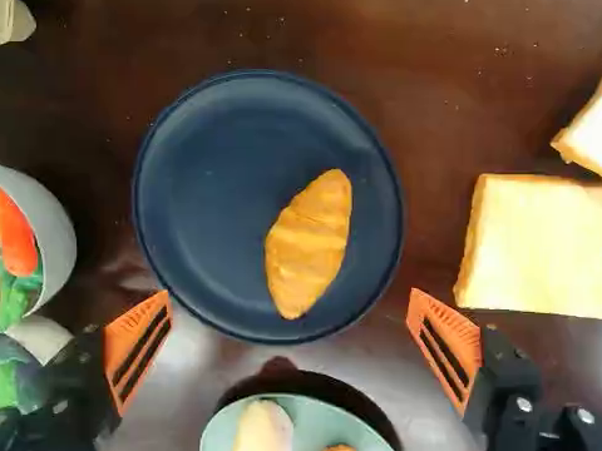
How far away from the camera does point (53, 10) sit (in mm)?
269

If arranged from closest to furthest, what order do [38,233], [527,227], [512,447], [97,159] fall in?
1. [512,447]
2. [527,227]
3. [38,233]
4. [97,159]

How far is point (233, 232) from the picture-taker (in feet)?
0.96

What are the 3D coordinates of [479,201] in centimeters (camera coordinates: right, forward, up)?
(14.1, 24.3, 1.9)

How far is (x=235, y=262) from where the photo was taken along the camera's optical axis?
30.1 cm

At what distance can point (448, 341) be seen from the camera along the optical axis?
13.7 cm

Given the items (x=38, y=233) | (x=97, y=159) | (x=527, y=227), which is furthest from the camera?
(x=97, y=159)

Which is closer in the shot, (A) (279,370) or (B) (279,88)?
(B) (279,88)

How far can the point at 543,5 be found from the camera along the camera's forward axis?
0.21 metres

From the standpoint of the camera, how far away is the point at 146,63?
26.9 cm

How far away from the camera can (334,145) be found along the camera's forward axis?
255 mm

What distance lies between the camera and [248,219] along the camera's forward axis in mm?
287

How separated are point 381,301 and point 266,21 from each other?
264 millimetres

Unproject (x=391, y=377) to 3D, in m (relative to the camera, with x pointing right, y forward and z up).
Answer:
(0.095, 0.310, -0.160)

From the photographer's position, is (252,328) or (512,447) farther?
(252,328)

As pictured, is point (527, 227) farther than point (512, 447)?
Yes

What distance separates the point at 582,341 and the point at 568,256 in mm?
97

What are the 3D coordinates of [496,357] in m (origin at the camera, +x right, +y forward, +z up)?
(0.076, 0.116, -0.051)

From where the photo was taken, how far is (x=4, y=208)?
260mm

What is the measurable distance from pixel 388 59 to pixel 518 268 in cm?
19.6

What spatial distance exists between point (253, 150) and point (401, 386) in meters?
0.28

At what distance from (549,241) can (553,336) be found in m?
0.10

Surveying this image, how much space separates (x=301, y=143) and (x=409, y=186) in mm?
99
